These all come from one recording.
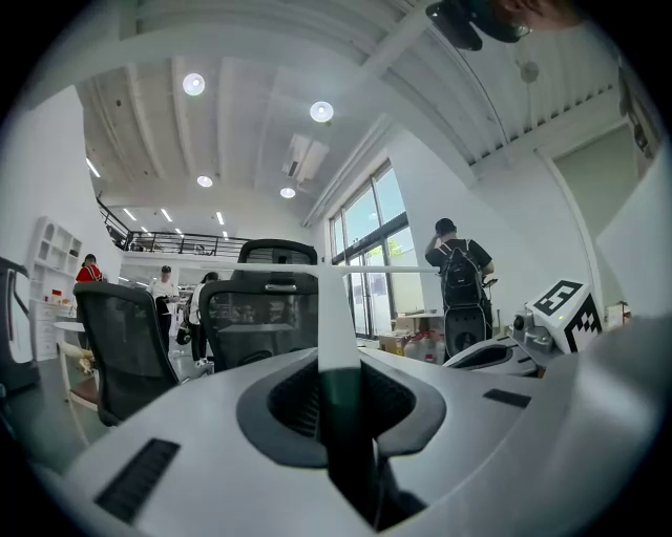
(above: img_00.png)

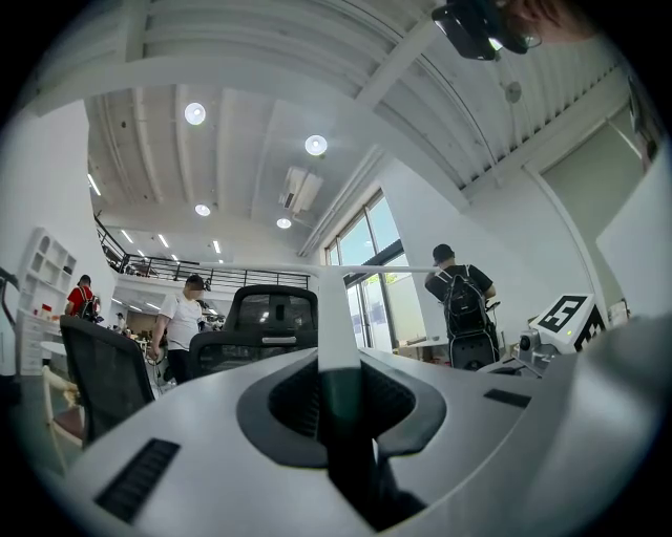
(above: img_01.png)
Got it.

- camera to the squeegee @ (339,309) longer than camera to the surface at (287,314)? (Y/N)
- N.
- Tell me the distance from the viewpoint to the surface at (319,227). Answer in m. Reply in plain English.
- Seen from the camera, the surface at (319,227) lies at a depth of 5.27 meters.
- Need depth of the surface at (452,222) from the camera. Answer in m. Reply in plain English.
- The camera is separated from the surface at (452,222) by 2.03 meters.
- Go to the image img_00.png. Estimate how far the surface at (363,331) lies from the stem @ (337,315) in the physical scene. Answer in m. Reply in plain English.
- The stem @ (337,315) and the surface at (363,331) sit about 4.44 meters from each other.
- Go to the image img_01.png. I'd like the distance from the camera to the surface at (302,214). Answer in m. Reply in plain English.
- The depth of the surface at (302,214) is 5.48 meters.
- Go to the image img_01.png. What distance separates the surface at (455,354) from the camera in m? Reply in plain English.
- The picture puts the surface at (455,354) at a depth of 0.93 meters.
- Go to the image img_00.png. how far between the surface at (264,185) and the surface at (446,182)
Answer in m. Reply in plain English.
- In the real scene, the surface at (264,185) and the surface at (446,182) are separated by 5.67 meters, point to point.
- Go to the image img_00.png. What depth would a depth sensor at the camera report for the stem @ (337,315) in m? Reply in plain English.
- The range from the camera to the stem @ (337,315) is 0.10 meters.
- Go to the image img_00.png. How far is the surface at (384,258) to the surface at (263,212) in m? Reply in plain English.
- The surface at (384,258) and the surface at (263,212) are 4.58 meters apart.
